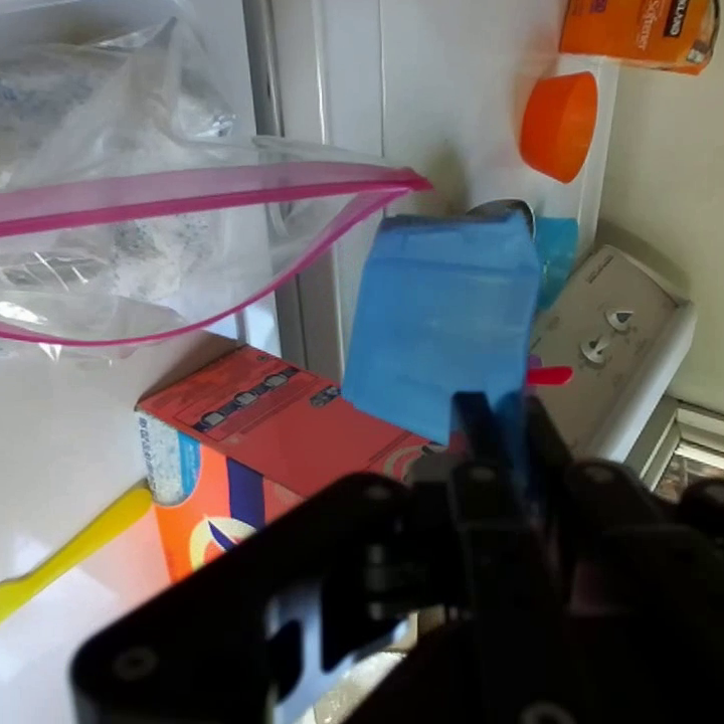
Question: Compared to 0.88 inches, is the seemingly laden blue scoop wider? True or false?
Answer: True

